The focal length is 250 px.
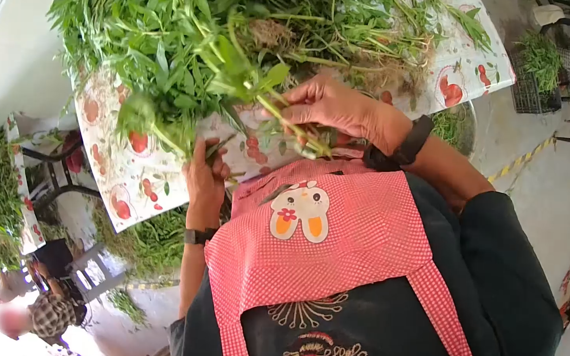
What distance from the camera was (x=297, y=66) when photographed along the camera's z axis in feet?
1.486

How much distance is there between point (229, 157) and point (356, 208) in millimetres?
342

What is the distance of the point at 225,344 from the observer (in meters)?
0.163

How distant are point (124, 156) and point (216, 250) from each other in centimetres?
46.5

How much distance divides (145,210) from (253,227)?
0.471m

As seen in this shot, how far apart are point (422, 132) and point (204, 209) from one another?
1.094ft

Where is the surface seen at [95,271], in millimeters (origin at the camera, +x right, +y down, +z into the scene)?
(-1801, 926, 1683)

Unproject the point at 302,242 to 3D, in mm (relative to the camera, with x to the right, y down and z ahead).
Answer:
(16, 60, 221)

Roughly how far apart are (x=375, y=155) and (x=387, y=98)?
0.663 feet

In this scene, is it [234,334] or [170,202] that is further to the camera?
[170,202]

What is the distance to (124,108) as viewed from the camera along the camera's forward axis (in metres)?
0.364

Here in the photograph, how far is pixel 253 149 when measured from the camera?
502 mm

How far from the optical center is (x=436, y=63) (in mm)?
432

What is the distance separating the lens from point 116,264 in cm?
156.4

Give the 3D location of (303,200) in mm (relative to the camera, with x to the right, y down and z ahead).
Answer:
(21, 26, 273)

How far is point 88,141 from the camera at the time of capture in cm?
53.8

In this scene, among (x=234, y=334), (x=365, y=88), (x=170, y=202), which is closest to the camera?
(x=234, y=334)

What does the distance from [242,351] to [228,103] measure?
0.447m

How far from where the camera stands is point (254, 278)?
0.186m

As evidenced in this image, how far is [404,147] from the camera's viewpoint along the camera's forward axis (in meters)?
0.275

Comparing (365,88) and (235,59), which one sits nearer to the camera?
(235,59)

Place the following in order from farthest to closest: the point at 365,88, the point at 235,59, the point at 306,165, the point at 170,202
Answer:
the point at 170,202
the point at 365,88
the point at 306,165
the point at 235,59
